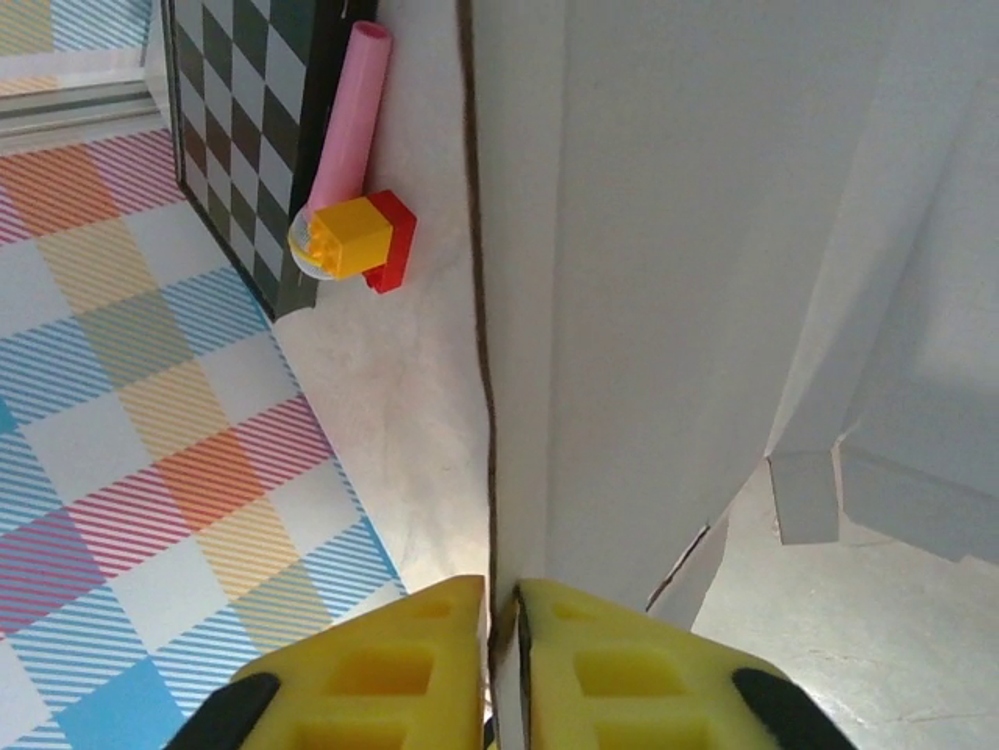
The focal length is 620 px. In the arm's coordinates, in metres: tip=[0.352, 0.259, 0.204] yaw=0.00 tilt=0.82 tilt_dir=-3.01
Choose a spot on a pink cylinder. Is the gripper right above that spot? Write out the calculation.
Pink cylinder: at (341, 171)
Going straight down, the gripper lands at: (917, 272)
Offset right in the image ≈ -0.315 m
Offset up in the image ≈ -0.013 m (measured parallel to the ground, though from here the point appears above the landing spot)
Image right, in the arm's axes = (cos(yaw), sin(yaw)) = (cos(0.00), sin(0.00)) = (1.000, 0.000)
Image up, in the arm's axes = (-sin(yaw), cos(yaw)) = (0.000, 1.000)
Move = offset right · image right + offset up · image up = -0.315 · (1.000, 0.000) + (-0.013) · (0.000, 1.000) = (-0.315, -0.013) m
Target = tip + move = (0.352, 0.259) + (-0.315, -0.013) = (0.037, 0.246) m
Length of the move = √((-0.315)² + (-0.013)²) = 0.315 m
Lined up (within 0.02 m)? 0.315 ≥ 0.02, so no
